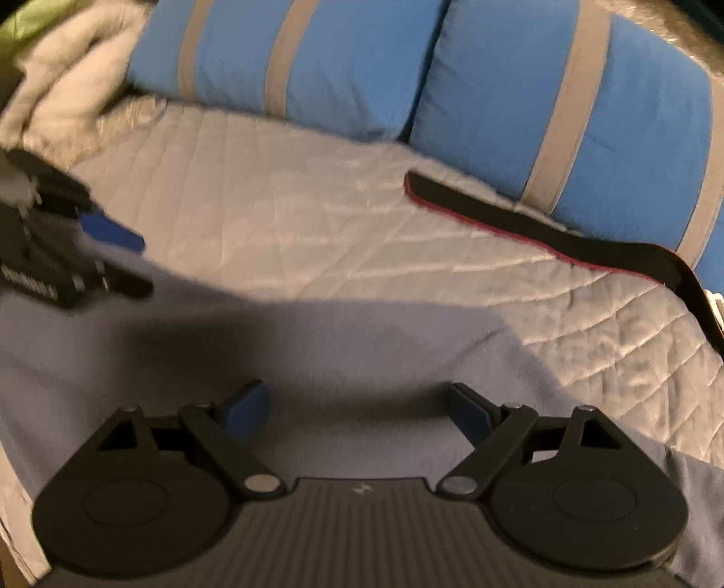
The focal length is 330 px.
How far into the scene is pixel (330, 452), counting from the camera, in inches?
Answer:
In this image, the depth of pixel (330, 452) is roughly 4.9 inches.
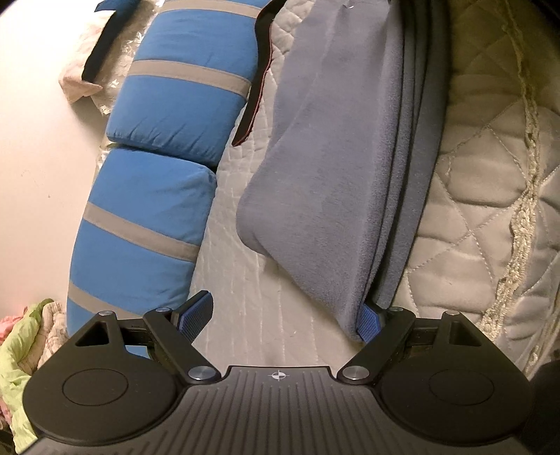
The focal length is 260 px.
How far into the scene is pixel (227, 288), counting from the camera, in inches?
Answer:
In this image, the depth of pixel (227, 288) is roughly 15.0 inches.
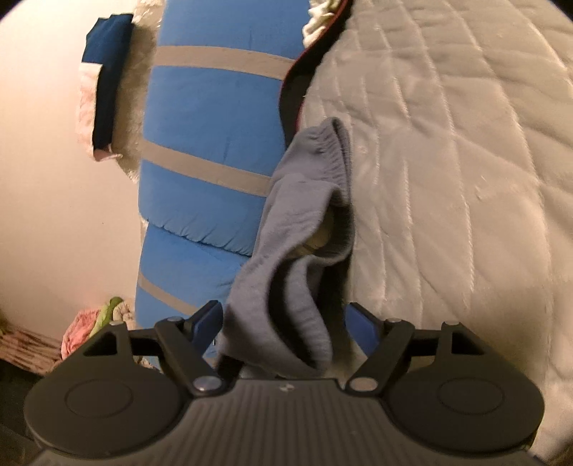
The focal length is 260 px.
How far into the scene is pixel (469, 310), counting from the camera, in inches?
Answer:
In this image, the depth of pixel (469, 310) is roughly 4.2 inches.
